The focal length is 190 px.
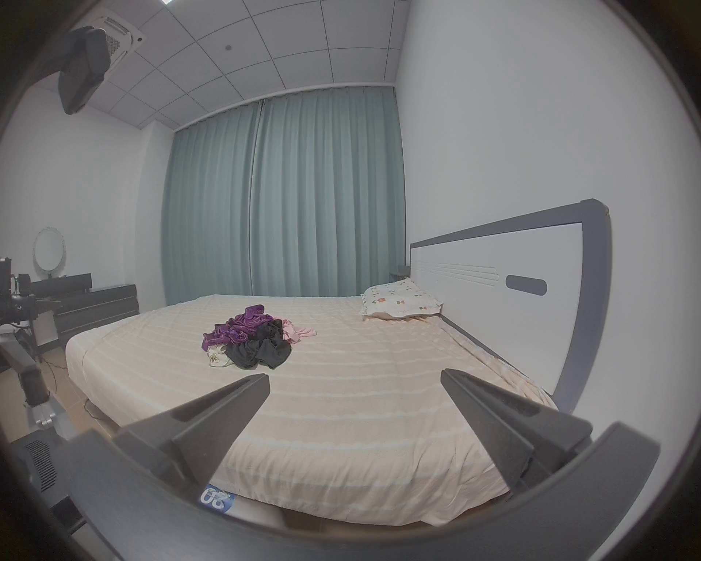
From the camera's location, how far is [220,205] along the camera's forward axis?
6.323 feet

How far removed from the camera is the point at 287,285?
2.012 meters

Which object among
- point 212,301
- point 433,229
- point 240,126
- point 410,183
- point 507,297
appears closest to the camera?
point 507,297

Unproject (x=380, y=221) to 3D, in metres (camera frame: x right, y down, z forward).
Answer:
(0.326, -0.620, 1.906)

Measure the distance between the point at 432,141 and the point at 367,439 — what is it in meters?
1.466

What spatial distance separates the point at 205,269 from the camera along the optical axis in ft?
6.695

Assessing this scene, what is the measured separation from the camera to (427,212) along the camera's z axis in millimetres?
1206

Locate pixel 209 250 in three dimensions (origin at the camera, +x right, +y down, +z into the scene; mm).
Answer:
(-1750, -379, 2006)

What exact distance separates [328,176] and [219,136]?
67.45 inches

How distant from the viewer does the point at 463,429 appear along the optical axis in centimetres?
28.2

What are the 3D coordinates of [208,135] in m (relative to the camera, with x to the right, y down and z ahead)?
(-1.955, -2.009, 1.811)

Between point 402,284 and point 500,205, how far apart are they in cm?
99.6

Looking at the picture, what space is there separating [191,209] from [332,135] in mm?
2011

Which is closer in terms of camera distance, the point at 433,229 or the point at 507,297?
the point at 507,297

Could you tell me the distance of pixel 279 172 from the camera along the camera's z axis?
1862 millimetres

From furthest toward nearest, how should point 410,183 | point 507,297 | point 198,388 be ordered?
point 410,183, point 507,297, point 198,388

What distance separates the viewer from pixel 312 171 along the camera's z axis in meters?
1.851

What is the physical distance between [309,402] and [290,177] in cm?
212.0

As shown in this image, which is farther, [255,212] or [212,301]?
[255,212]

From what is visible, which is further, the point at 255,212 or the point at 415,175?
the point at 255,212

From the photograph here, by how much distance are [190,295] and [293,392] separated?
262.9cm

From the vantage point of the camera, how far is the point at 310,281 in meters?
1.996

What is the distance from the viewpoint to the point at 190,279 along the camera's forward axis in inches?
81.62
